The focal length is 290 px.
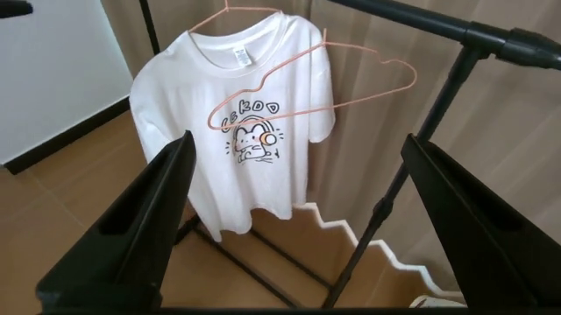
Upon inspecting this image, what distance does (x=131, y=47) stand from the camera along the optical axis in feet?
5.44

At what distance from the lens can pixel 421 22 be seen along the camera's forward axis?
0.34m

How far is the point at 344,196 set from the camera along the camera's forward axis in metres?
1.28

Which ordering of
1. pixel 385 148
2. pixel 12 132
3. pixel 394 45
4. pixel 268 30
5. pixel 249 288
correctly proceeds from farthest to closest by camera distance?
pixel 12 132
pixel 249 288
pixel 385 148
pixel 394 45
pixel 268 30

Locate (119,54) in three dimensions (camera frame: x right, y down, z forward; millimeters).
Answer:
(-976, -619, 1722)

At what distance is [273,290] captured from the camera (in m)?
1.23

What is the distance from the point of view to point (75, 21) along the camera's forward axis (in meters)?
1.43

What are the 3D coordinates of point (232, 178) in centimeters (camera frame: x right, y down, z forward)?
(-14.7, 7.0, 88.8)

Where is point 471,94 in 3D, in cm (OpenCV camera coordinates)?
(49.5, -16.0, 74.0)

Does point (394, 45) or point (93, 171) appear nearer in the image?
point (394, 45)

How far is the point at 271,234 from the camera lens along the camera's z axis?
4.628 feet

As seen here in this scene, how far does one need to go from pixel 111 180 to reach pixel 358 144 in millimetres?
1343

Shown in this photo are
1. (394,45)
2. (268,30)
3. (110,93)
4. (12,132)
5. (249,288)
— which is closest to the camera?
(268,30)

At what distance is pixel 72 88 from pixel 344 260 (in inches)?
68.27

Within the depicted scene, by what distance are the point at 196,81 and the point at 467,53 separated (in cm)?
50.6

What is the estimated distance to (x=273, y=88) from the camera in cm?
69.0

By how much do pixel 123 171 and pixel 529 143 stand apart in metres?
1.77

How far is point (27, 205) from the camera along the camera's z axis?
4.649 ft

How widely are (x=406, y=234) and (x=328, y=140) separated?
0.53 meters

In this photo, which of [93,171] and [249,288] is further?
[93,171]

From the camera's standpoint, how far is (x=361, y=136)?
1.02 m

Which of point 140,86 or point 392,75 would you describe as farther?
point 392,75

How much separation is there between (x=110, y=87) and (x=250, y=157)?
1394 mm
